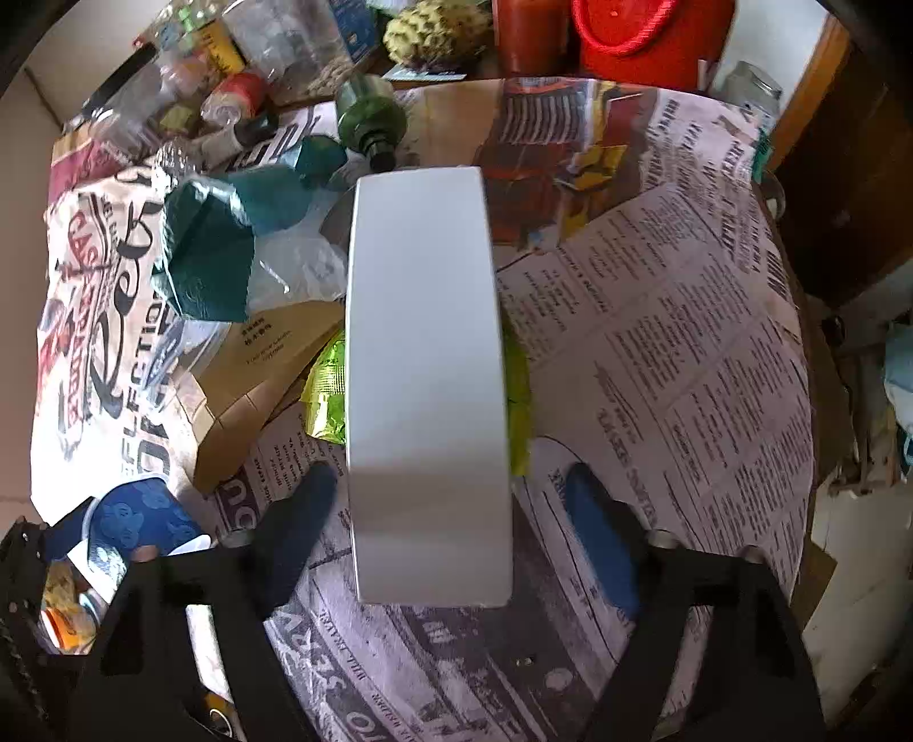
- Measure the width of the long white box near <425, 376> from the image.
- 4.9 cm
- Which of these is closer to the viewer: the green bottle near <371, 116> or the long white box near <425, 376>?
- The long white box
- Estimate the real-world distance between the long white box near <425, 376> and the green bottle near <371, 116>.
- 15.0 cm
